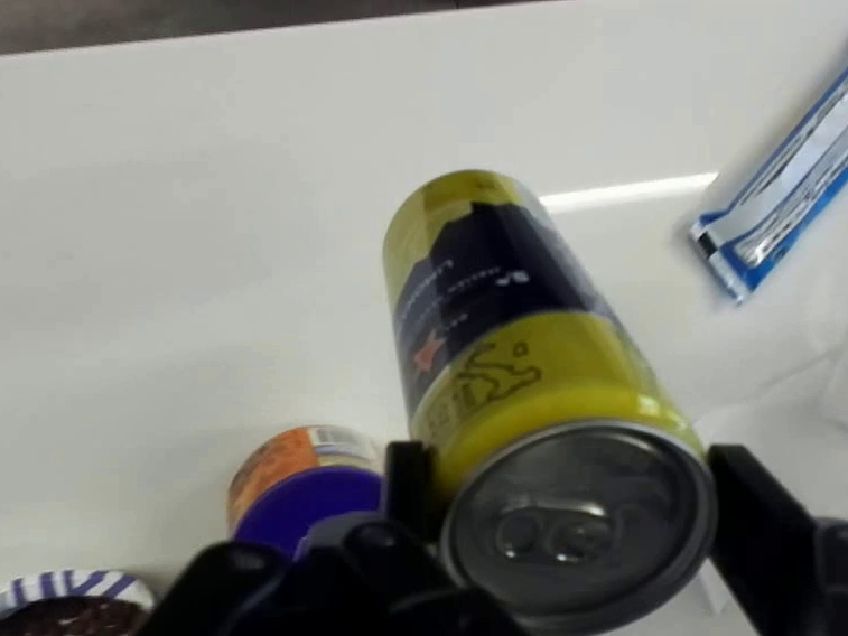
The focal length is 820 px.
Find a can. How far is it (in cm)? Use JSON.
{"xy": [567, 474], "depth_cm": 14.9}
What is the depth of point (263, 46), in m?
0.339
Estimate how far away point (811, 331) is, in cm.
44.3
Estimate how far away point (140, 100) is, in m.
0.335
